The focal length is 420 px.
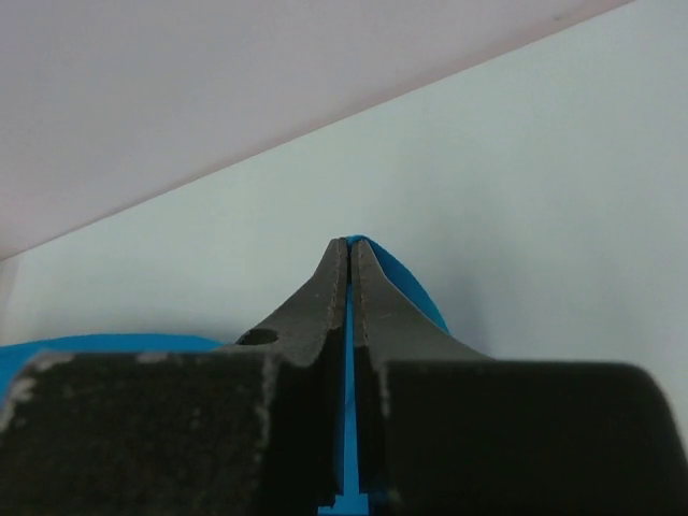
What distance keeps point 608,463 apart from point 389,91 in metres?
0.36

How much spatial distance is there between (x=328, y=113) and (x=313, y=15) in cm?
8.4

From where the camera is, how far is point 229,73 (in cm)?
33.3

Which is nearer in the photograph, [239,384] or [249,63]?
[239,384]

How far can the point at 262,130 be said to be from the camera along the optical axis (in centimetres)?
38.2

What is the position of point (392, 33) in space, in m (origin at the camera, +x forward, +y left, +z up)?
(0.319, -0.034, 0.174)

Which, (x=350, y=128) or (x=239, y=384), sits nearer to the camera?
(x=239, y=384)

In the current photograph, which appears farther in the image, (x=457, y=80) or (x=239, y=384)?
(x=457, y=80)

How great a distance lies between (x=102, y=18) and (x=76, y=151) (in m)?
0.13

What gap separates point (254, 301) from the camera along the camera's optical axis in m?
0.41

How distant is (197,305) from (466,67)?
34.7 centimetres

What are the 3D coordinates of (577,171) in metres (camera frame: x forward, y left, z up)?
(0.335, -0.184, 0.072)

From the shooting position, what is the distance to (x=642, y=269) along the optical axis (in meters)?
0.28

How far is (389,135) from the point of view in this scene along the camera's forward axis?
15.45 inches

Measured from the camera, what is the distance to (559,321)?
0.935ft

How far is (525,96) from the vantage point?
369mm

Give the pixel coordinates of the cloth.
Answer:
(414, 288)

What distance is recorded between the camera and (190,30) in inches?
11.95
